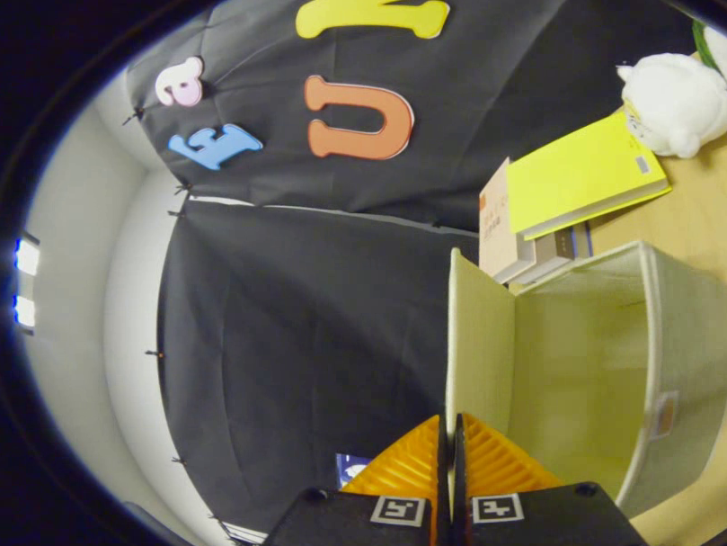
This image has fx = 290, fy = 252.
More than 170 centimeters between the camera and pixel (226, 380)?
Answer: No
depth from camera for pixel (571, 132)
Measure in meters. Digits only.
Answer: 0.389
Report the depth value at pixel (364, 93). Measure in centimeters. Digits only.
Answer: 46.0
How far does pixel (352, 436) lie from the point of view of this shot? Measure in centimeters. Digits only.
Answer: 92.9
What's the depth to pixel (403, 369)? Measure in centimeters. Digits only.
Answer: 94.3
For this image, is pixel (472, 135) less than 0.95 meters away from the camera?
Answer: Yes
